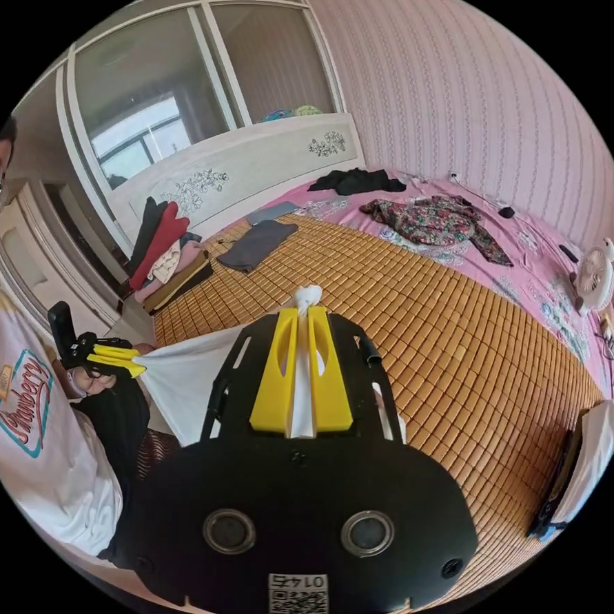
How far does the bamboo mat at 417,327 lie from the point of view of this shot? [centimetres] 36.6 cm
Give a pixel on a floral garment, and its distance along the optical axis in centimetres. 437,218, 56.5 cm
